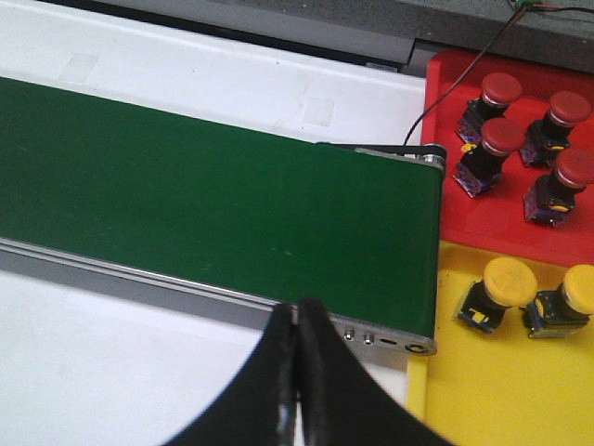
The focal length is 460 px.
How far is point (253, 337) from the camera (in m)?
0.377
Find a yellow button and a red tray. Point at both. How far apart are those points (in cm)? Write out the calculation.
Yellow button: pixel (510, 282), depth ≈ 32.7 cm
Red tray: pixel (487, 222), depth ≈ 44.3 cm
Difference across the image ≈ 5.2 cm
Depth difference = 44.3 - 32.7 = 11.6 cm
Total distance = √(difference across the image² + depth difference²) = √(5.2² + 11.6²) = 12.7 cm
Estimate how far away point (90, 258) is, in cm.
32.8
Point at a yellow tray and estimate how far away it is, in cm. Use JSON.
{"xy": [504, 387], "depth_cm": 36.3}
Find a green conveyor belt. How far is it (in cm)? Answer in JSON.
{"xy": [283, 218], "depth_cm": 35.6}
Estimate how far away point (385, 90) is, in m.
0.536
